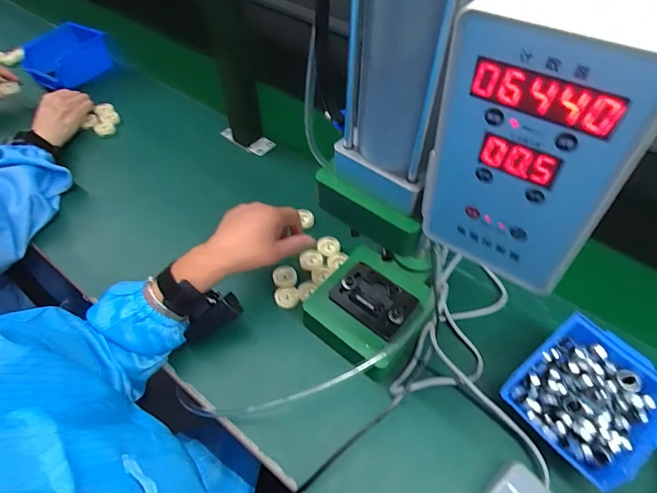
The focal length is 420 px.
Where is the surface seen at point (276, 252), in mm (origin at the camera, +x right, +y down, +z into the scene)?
(-61, 7, 490)

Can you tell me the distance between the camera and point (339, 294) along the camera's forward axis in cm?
51.0

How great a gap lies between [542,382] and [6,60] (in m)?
1.103

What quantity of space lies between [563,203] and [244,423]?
41.6cm

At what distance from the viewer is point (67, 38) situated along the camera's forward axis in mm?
815

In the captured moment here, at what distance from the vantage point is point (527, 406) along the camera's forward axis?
0.446 meters

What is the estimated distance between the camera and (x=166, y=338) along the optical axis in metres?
0.471

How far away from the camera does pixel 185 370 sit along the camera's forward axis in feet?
1.678

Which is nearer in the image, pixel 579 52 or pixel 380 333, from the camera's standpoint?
pixel 579 52

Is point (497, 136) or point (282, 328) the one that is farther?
point (282, 328)

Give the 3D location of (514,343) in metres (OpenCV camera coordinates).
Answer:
(0.230, 0.120, 0.517)

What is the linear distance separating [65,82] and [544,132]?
90.2cm

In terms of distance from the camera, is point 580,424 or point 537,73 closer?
point 537,73

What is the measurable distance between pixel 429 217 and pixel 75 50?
849 mm

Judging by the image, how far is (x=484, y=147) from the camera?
0.717ft

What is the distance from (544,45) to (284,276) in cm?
44.2

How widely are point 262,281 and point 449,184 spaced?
35.7cm

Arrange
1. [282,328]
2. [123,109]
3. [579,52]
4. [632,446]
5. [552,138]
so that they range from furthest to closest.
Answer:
[123,109] → [282,328] → [632,446] → [552,138] → [579,52]

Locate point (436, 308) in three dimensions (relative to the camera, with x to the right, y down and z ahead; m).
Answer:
(0.129, 0.074, 0.499)

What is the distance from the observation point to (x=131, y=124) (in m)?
0.764

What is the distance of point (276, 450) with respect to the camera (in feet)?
1.591

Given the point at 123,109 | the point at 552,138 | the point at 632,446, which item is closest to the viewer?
the point at 552,138

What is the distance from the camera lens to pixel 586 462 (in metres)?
0.420
